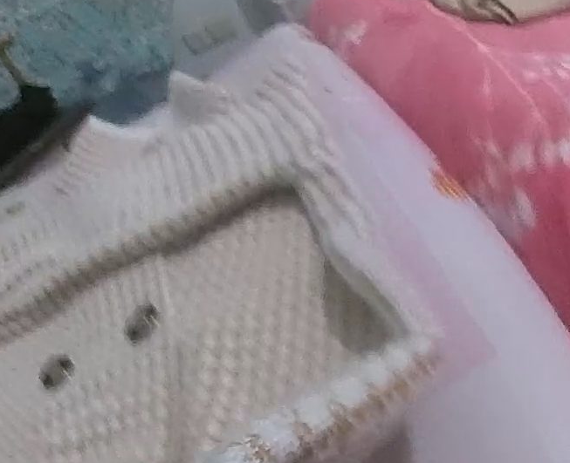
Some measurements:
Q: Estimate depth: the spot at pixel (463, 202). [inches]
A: 12.6 in
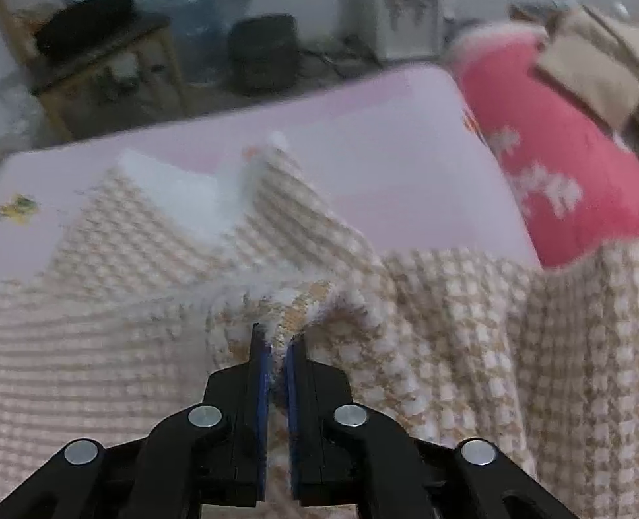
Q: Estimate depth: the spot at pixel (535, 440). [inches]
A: 6.6 in
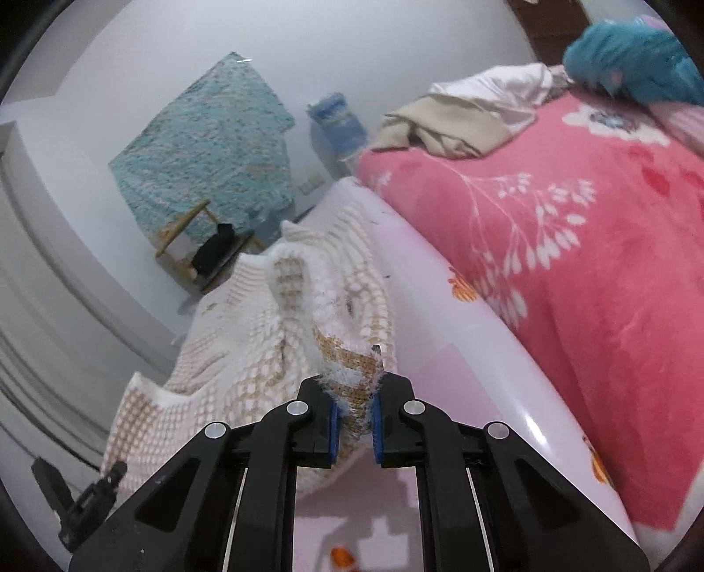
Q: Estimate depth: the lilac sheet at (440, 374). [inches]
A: 7.8 in
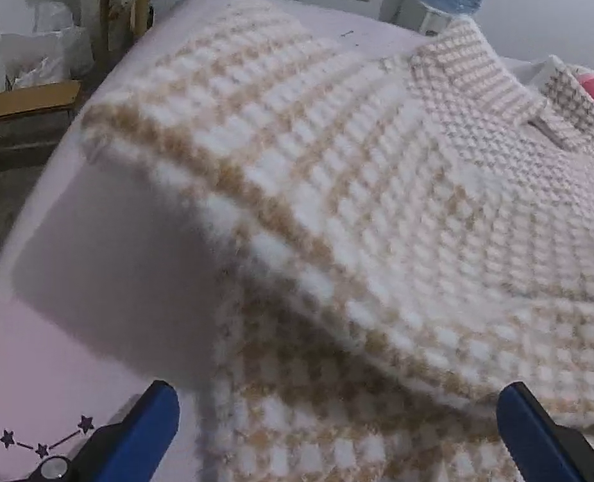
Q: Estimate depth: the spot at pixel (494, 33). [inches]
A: 56.3 in
